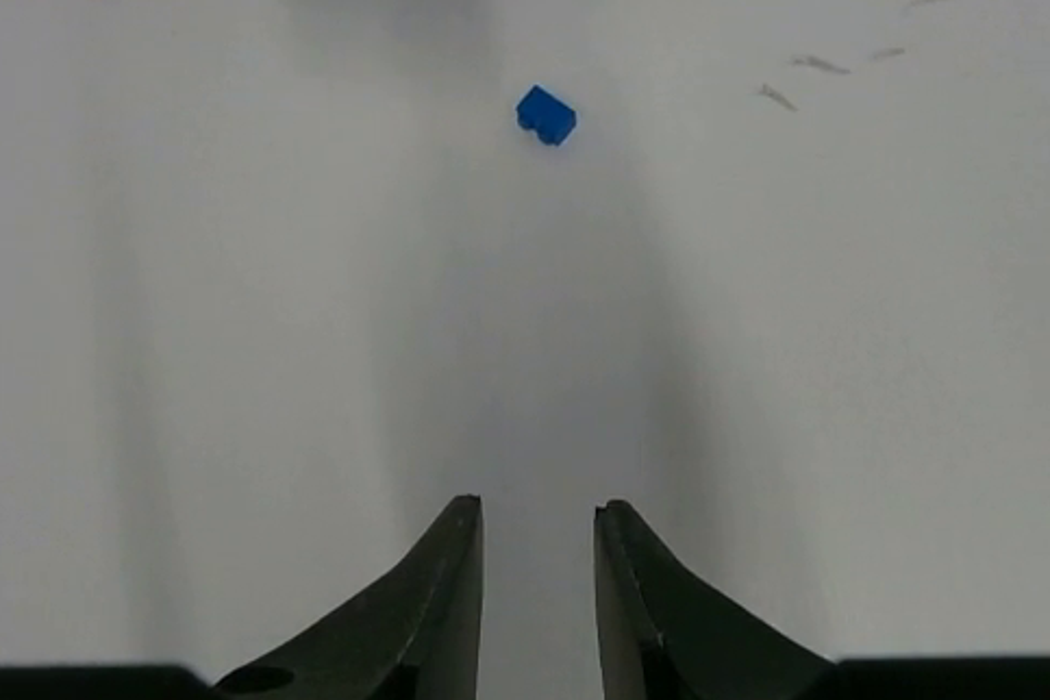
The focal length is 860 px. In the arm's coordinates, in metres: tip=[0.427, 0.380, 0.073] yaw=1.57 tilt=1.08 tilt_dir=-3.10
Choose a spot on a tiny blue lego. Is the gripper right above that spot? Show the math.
Tiny blue lego: pixel (544, 116)
Spot straight below the gripper: (562, 548)
Gap right in the image ≈ -0.004 m
Gap up in the image ≈ 0.127 m
Image right, in the arm's axes = (cos(yaw), sin(yaw)) = (cos(1.57), sin(1.57)) = (0.001, 1.000)
Image up, in the arm's axes = (-sin(yaw), cos(yaw)) = (-1.000, 0.001)
Move = gap right · image right + gap up · image up = -0.004 · (0.001, 1.000) + 0.127 · (-1.000, 0.001) = (-0.127, -0.004) m
Goal = tip + move = (0.427, 0.380) + (-0.127, -0.004) = (0.300, 0.376) m
Length of the move = √((-0.127)² + (-0.004)²) = 0.127 m
Lined up (within 0.02 m)? 0.127 ≥ 0.02, so no
